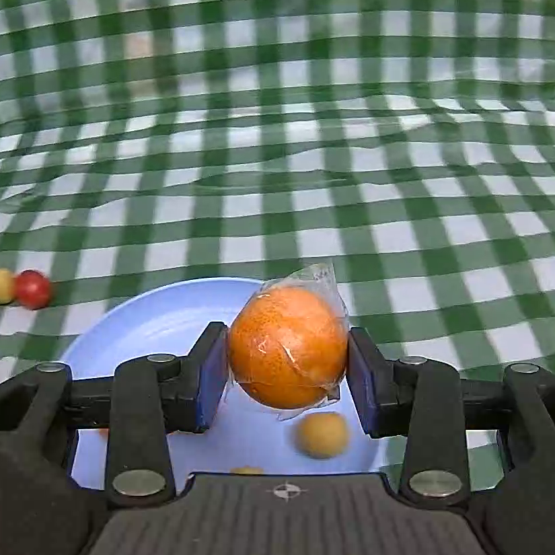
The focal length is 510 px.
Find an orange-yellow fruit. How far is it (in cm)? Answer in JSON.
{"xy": [286, 340], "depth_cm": 12.1}
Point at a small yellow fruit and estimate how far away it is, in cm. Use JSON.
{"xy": [320, 434], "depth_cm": 25.1}
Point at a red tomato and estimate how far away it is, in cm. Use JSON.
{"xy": [32, 285], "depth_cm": 35.9}
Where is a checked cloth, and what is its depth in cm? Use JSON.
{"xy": [444, 42], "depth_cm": 57.7}
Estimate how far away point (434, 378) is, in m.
0.088
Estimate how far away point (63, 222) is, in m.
0.436
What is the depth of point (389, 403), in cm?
9.0
